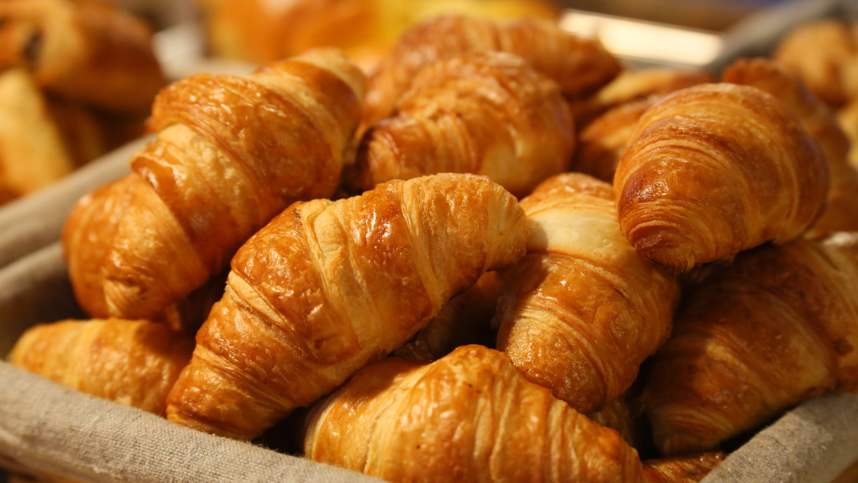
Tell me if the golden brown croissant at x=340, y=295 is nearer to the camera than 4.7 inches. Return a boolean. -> False
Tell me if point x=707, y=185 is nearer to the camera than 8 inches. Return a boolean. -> False
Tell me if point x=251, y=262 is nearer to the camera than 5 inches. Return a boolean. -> False
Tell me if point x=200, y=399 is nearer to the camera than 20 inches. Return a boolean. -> True
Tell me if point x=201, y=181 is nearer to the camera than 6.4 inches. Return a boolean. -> False
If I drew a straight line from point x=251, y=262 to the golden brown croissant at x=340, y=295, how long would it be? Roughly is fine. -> 3 centimetres.
